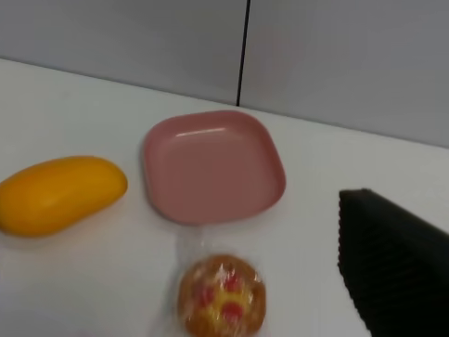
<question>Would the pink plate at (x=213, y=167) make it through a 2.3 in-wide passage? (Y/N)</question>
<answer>N</answer>
